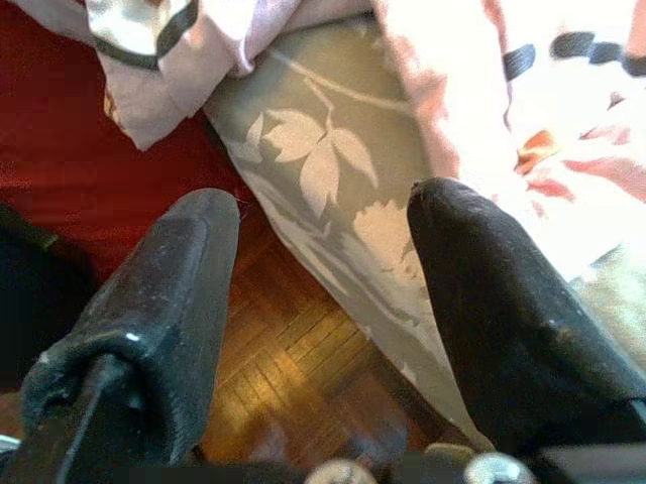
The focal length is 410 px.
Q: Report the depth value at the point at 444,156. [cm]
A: about 15.9 cm
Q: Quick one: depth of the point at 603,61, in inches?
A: about 6.3 in
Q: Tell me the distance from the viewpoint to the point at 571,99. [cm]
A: about 16.3 cm
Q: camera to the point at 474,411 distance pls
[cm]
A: about 7.3 cm
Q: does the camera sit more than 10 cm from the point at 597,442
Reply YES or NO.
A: NO
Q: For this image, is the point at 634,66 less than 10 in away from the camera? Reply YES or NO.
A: YES
